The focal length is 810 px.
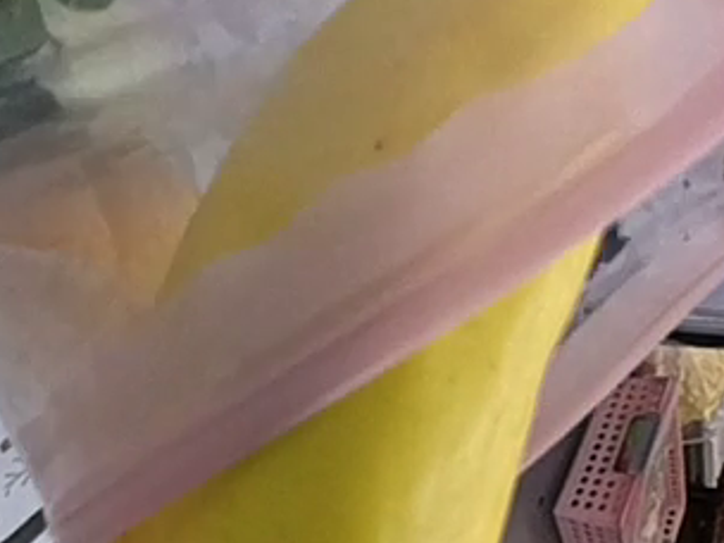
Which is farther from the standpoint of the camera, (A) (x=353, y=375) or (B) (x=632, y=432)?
(B) (x=632, y=432)

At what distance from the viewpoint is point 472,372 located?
6.7 cm

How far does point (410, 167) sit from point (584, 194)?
0.017m

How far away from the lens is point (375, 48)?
0.073 metres

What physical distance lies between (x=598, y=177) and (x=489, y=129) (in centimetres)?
1.2

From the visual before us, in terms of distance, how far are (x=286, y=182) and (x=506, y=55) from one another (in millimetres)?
23

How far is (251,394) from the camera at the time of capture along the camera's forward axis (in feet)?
0.220

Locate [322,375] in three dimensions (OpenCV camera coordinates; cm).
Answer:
(-0.3, 0.8, 6.6)

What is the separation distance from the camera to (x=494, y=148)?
0.070m

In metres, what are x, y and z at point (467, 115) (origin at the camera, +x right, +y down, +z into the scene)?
(0.009, -0.014, 0.071)

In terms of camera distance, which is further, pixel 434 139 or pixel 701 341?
pixel 701 341

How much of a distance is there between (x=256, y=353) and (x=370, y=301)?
0.011m

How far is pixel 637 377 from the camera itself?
92.6 cm

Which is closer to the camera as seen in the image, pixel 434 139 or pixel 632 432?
pixel 434 139

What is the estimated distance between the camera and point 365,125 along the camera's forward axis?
0.071 m

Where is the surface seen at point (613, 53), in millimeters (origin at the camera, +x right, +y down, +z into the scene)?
(25, -21, 76)

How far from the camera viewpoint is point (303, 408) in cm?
6.5

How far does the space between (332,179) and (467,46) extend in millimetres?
18

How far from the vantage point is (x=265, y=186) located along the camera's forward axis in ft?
0.238

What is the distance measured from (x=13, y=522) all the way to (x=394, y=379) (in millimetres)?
335

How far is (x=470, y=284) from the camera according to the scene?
6.7 cm
